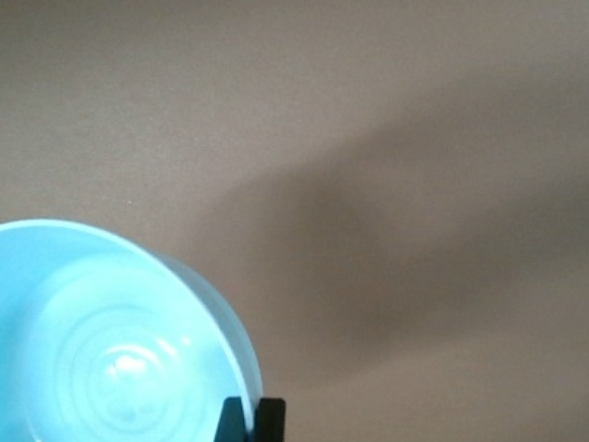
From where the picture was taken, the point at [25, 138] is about 33.5cm away.
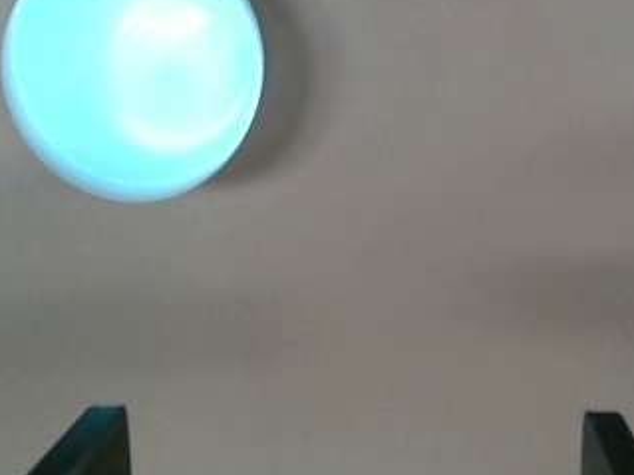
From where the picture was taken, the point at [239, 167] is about 40.7cm away.
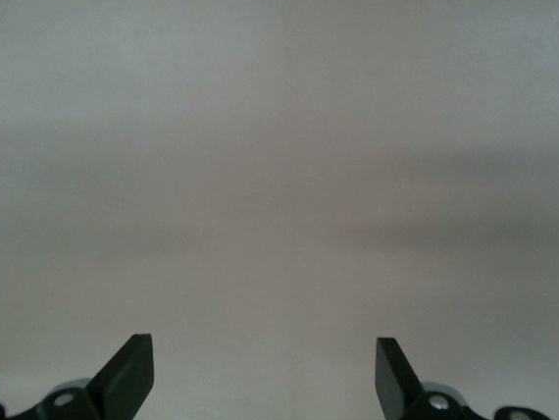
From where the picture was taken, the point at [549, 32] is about 40.5cm away.
